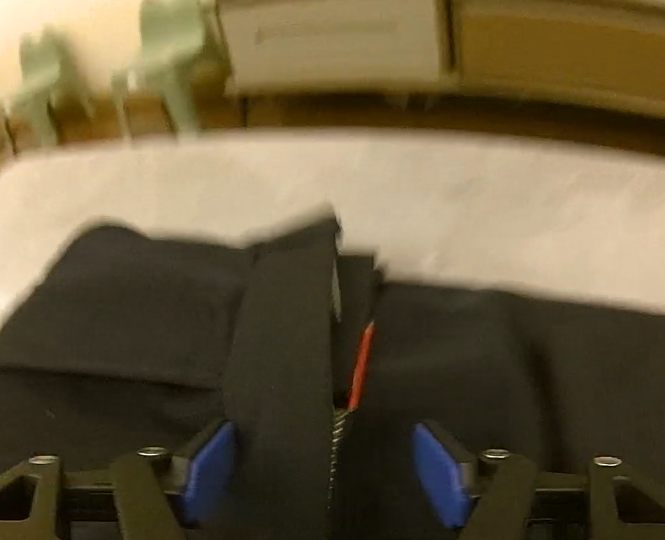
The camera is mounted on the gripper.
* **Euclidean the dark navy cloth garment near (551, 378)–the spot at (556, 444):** 1.8 in
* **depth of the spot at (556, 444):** 6.4 in
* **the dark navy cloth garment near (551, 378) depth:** 8.0 in
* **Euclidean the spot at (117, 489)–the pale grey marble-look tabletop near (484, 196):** 12.1 in
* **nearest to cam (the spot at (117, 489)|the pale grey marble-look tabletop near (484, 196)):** the spot at (117, 489)
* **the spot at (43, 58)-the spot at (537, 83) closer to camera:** the spot at (537, 83)
